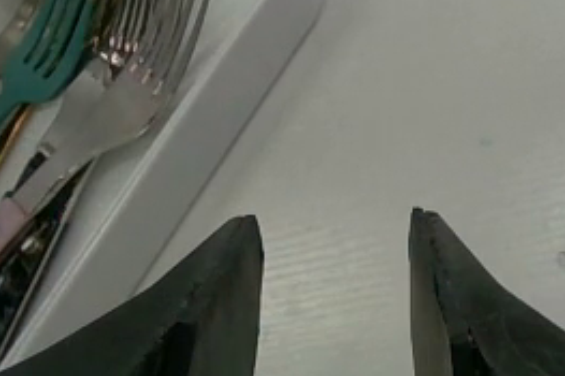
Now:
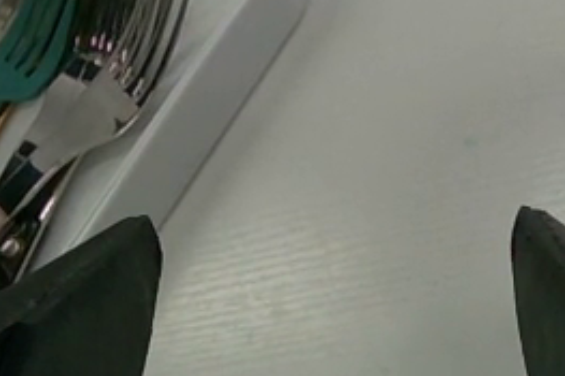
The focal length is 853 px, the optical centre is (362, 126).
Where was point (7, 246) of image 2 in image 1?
[28, 244]
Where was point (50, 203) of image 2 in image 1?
[69, 202]
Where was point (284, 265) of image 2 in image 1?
[300, 264]
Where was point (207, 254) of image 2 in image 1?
hidden
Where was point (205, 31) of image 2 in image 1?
[222, 31]
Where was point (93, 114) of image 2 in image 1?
[112, 116]
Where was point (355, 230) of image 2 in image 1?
[370, 230]
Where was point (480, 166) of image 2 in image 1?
[495, 166]
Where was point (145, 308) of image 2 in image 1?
on the gripper
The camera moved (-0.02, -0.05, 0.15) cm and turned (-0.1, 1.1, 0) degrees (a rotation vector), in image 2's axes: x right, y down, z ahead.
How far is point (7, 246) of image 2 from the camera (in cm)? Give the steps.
Same point in image 1: (28, 244)
Lens distortion: small
Corrected for the turn = (28, 244) rotated by (0.1, -1.1, 0) degrees = (9, 243)
Parallax in y = 243 - 246 = -3 px, too small to triangulate
Estimated depth: about 28.3 cm
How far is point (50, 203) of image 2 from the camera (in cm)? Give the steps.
Same point in image 1: (69, 202)
Lens distortion: small
Corrected for the turn = (69, 202) rotated by (0.1, -1.1, 0) degrees = (51, 201)
Parallax in y = 201 - 203 = -2 px, too small to triangulate
Estimated depth: about 28.9 cm
